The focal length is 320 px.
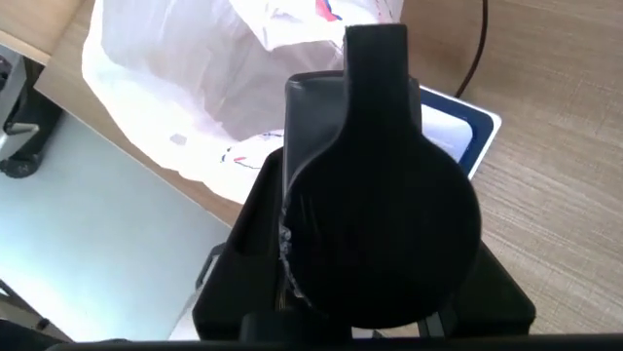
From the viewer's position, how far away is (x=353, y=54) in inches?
2.38

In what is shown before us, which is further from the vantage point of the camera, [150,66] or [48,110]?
[48,110]

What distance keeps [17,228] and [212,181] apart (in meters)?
1.98

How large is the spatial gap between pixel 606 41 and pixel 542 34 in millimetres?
54

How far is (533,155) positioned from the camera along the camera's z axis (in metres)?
0.30

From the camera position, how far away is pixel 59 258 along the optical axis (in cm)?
151.9

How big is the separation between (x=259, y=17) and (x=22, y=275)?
1.94 meters

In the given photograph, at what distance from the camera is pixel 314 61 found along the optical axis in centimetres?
38.9

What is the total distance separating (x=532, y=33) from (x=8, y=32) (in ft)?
2.52

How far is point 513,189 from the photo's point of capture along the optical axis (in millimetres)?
302

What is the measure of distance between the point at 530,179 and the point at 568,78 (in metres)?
0.11

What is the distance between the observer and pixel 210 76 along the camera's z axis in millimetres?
427

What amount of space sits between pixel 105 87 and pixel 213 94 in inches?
5.06

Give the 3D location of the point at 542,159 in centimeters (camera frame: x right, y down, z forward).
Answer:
(21.9, -1.4, 30.0)

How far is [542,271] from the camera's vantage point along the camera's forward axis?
281mm

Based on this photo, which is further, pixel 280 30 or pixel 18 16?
pixel 18 16

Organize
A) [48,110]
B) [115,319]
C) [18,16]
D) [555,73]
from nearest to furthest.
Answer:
[555,73]
[18,16]
[115,319]
[48,110]

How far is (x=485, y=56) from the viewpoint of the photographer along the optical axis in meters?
0.34

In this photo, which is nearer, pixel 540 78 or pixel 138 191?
pixel 540 78

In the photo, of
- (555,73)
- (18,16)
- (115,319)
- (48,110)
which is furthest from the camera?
(48,110)

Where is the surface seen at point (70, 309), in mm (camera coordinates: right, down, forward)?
(-1104, 616, 1422)

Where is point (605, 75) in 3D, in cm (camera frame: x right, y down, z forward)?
(28.0, -9.4, 30.1)

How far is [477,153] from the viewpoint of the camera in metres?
0.27
